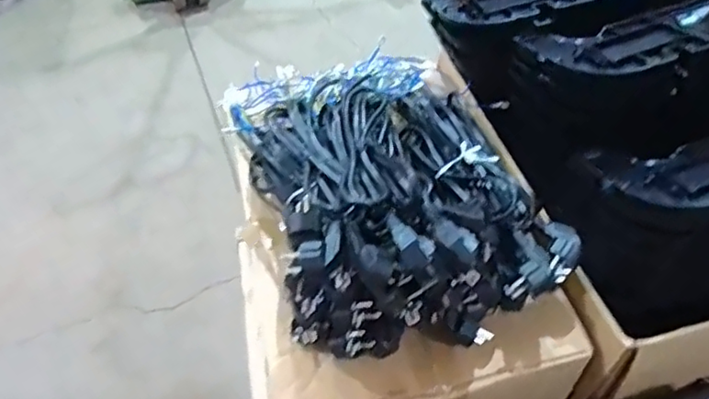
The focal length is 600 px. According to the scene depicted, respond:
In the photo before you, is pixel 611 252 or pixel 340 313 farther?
pixel 611 252

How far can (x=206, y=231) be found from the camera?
1854mm

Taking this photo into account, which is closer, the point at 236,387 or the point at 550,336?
the point at 550,336

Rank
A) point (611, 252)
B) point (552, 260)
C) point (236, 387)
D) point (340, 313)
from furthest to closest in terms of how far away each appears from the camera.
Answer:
point (236, 387) > point (611, 252) > point (552, 260) > point (340, 313)

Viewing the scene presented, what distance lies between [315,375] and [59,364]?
1.275 meters

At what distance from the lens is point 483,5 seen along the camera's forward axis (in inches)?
33.21

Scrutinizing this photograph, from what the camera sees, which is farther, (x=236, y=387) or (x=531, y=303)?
(x=236, y=387)

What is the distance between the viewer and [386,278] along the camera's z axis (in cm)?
55.3

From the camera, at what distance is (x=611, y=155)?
752 millimetres

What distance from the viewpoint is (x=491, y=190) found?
707 millimetres

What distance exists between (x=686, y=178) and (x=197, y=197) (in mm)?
1555

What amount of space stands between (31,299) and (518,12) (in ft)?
5.242

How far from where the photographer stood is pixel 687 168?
26.37 inches

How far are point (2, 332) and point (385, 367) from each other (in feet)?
4.788

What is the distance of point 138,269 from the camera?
1816 millimetres

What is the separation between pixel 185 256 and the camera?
182.1cm

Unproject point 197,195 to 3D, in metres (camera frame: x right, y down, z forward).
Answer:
(-0.506, -0.013, 1.948)

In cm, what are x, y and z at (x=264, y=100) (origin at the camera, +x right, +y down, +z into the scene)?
(-13.3, -14.6, 89.3)

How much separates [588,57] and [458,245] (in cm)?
34.1

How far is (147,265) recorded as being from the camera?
1820 millimetres

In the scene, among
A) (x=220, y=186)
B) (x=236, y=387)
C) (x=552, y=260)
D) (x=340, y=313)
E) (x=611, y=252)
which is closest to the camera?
(x=340, y=313)

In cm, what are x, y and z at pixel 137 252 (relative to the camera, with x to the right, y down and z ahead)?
(-66.7, 16.2, 185.1)

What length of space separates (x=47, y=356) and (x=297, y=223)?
4.489ft
